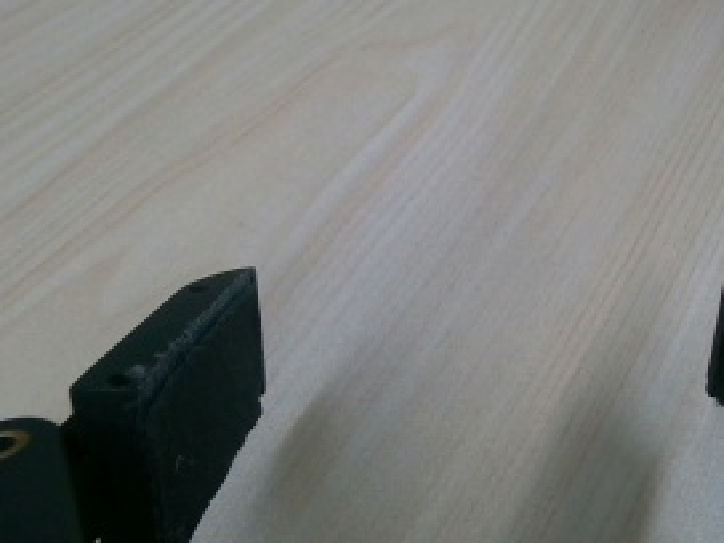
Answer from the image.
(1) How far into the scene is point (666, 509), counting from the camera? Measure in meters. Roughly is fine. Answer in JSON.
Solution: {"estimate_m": 0.10}
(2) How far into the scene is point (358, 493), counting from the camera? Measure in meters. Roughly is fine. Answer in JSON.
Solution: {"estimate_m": 0.11}
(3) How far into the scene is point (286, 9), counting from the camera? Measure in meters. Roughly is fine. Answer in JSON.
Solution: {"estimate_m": 0.18}
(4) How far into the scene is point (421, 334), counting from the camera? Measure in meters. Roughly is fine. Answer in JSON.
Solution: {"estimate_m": 0.13}
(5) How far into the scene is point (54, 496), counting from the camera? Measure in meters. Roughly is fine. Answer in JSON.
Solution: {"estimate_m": 0.06}
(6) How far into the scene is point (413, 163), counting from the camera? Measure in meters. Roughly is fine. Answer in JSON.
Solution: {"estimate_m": 0.15}
